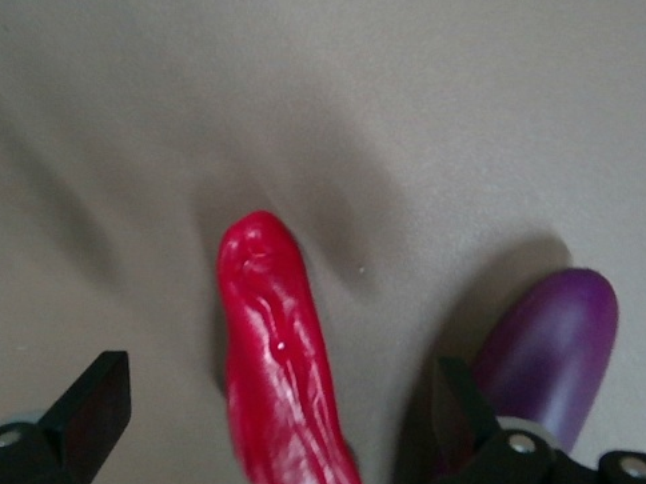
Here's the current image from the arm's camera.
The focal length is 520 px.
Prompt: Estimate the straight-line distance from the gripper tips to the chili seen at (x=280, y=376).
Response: 0.8 centimeters.

